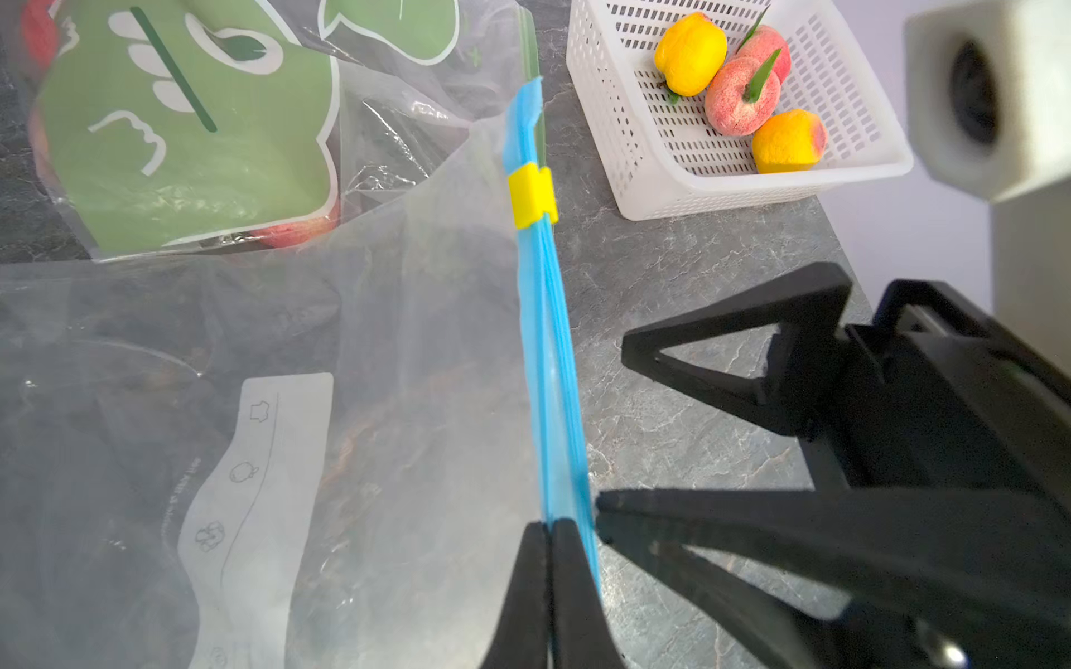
the peach at (738, 117) width (real): 74 mm
the peach at (738, 117) range from camera: 417 mm
